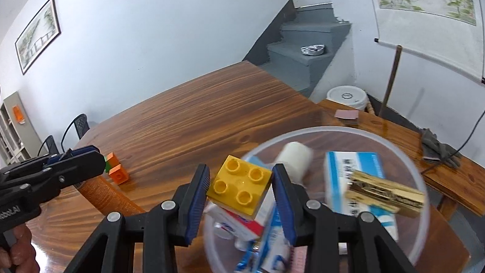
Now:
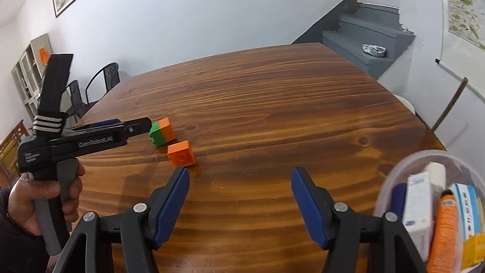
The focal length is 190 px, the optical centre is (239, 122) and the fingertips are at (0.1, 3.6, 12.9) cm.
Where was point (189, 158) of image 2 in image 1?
[124, 176]
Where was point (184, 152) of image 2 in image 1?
[119, 172]
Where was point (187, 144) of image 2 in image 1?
[119, 166]
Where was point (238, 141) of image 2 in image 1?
[156, 159]
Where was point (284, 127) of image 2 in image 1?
[189, 141]
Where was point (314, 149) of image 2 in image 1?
[203, 153]
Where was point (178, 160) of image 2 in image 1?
[117, 178]
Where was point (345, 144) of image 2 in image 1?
[228, 144]
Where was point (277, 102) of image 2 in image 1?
[191, 123]
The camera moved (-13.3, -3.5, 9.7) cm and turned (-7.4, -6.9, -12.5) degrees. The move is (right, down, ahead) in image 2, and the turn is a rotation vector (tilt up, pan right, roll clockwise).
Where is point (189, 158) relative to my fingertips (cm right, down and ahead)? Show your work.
Match in image 1: (124, 176)
Lens distortion: too large to triangulate
Depth by eye ≈ 26.0 cm
Right of the camera ≈ -7.1 cm
Down from the camera ≈ 5.1 cm
From the fingertips = (right, down, depth) − fingertips = (-7.1, 5.1, 26.0) − (0.1, 3.6, 12.9) = (-7.2, 1.5, 13.1) cm
If I closed now, would that point be between the fingertips? no
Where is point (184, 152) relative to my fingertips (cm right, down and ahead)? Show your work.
Match in image 1: (119, 172)
Lens distortion: too large to triangulate
Depth by eye ≈ 25.3 cm
Right of the camera ≈ -7.6 cm
Down from the camera ≈ 4.2 cm
From the fingertips = (right, down, depth) − fingertips = (-7.6, 4.2, 25.3) − (0.1, 3.6, 12.9) = (-7.7, 0.6, 12.4) cm
If I closed now, would that point be between the fingertips? no
